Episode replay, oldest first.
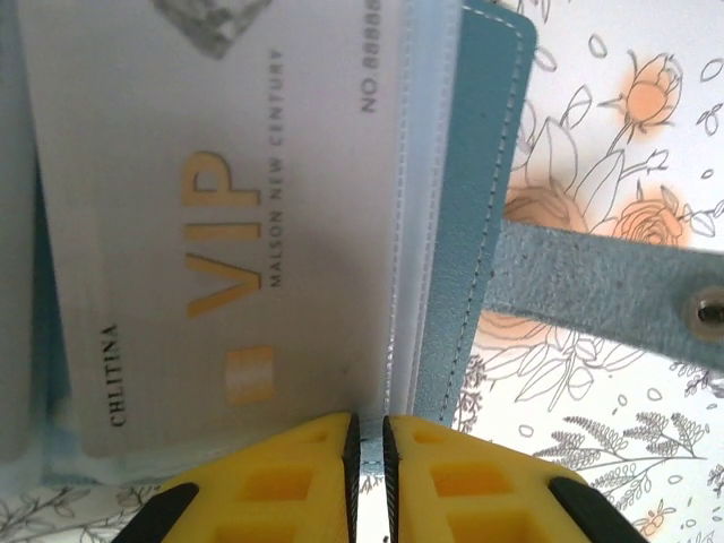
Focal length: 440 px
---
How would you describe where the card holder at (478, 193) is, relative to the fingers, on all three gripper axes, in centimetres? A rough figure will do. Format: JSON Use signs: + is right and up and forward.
{"right_cm": 2, "up_cm": 5, "forward_cm": 2}
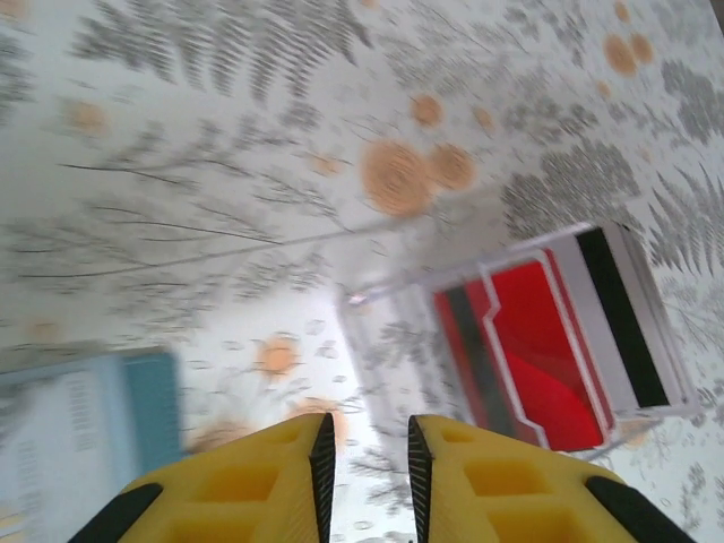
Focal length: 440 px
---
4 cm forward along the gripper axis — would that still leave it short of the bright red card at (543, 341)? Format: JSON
{"estimate": true}
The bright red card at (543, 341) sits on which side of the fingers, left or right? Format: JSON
{"estimate": "right"}
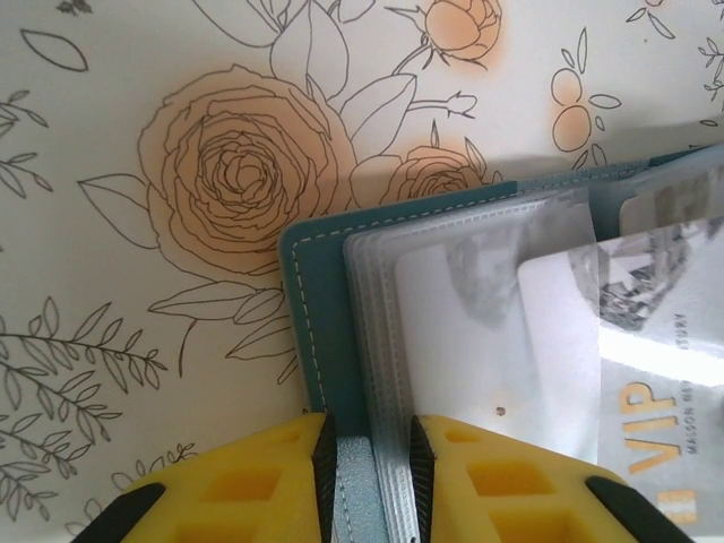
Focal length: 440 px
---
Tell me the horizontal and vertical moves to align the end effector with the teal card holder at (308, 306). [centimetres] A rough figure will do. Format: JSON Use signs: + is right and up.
{"right_cm": -1, "up_cm": 3}
